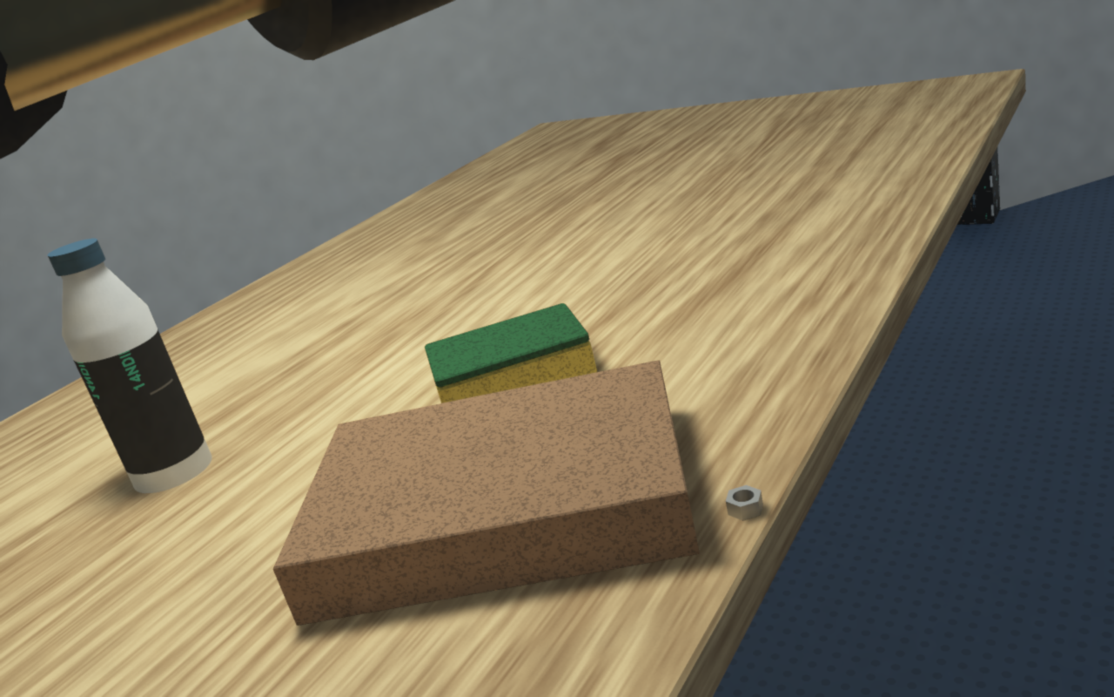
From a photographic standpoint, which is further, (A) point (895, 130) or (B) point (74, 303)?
(A) point (895, 130)

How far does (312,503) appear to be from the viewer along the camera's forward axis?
506mm

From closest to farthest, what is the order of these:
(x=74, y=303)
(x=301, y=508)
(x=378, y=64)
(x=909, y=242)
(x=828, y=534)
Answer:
1. (x=301, y=508)
2. (x=74, y=303)
3. (x=909, y=242)
4. (x=828, y=534)
5. (x=378, y=64)

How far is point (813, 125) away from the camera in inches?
44.35

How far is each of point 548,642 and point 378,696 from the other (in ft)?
0.251

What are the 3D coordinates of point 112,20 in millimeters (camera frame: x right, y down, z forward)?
(-74, -55, 161)

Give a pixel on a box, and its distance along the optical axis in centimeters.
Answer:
(490,496), 47.2 centimeters

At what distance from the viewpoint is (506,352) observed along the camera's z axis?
633 mm

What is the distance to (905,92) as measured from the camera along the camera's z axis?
1.167m

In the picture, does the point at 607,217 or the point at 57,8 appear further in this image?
the point at 607,217

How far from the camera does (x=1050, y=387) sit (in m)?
2.215

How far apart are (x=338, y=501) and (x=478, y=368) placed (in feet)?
0.497

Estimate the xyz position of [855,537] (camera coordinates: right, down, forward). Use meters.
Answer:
(0.586, 0.371, 1.888)

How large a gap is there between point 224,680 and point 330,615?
55 mm

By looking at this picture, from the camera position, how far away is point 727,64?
286.9cm

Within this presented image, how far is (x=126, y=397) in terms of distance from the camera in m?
0.613

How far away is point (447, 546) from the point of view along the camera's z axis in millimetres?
452

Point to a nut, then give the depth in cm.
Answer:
(744, 503), 46.7 cm

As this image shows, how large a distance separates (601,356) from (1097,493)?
61.67 inches
